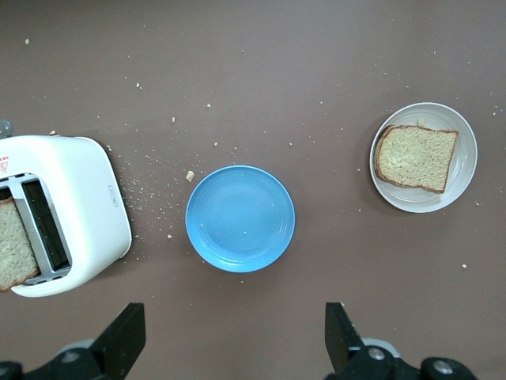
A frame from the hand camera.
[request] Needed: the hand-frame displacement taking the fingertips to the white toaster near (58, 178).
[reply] 25.2 cm left, then 6.1 cm up, then 24.6 cm forward
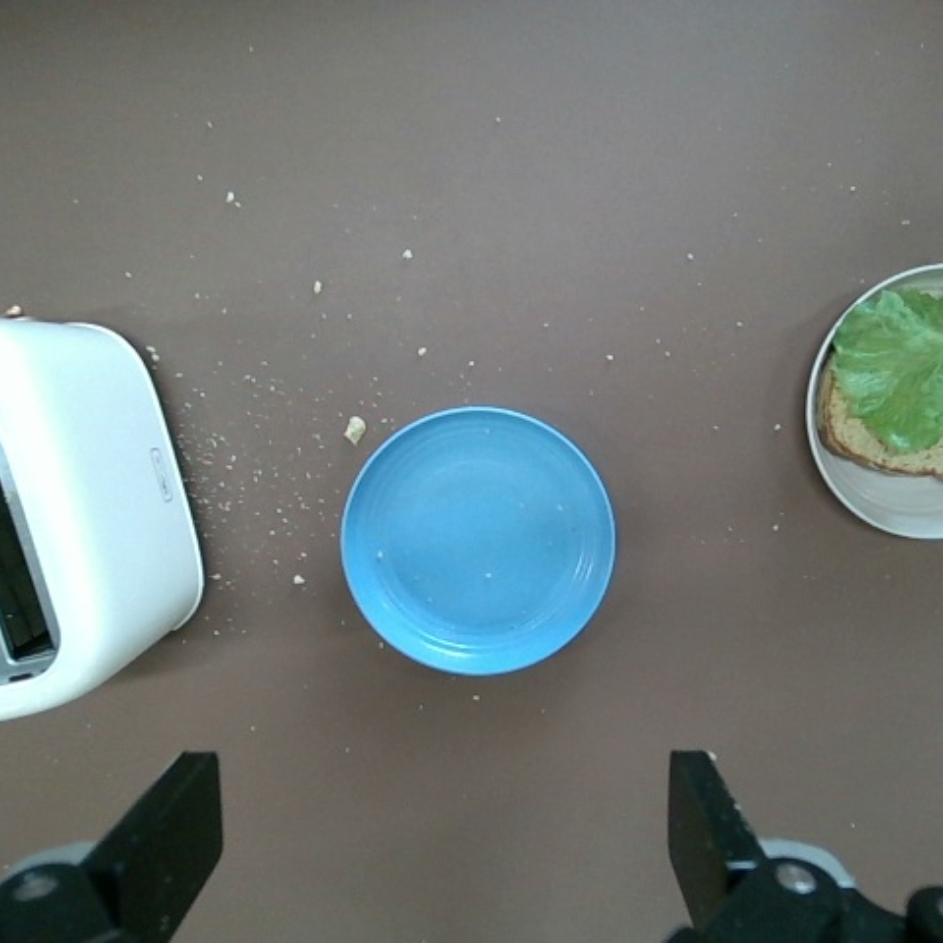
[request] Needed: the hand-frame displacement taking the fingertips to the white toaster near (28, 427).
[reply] 23.6 cm left, then 6.9 cm up, then 23.9 cm forward
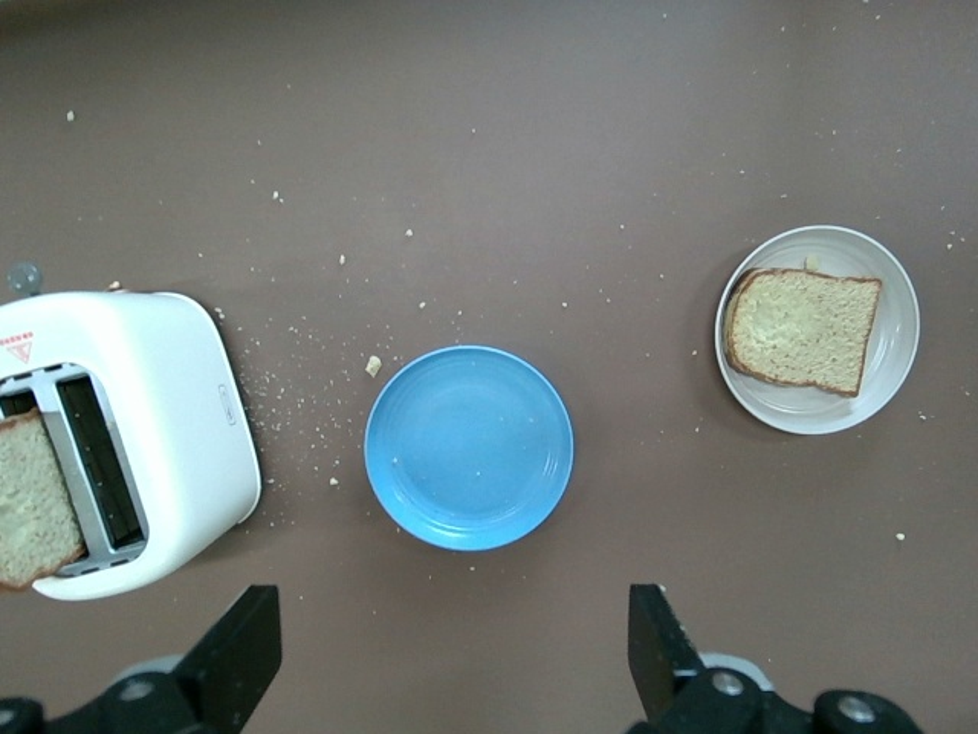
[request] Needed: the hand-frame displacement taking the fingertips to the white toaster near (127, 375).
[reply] 24.8 cm left, then 3.9 cm up, then 25.4 cm forward
